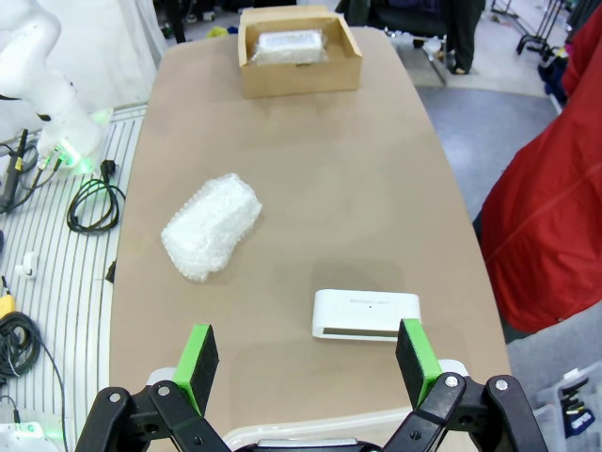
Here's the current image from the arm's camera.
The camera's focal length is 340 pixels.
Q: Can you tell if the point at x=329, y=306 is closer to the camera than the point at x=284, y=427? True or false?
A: false
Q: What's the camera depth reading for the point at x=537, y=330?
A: 0.613 m
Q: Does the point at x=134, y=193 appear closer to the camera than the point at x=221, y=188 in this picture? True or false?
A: false
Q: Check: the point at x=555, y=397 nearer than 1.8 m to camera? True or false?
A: true
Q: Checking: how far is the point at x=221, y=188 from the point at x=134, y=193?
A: 0.212 m
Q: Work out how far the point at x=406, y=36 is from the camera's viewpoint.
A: 2.443 m
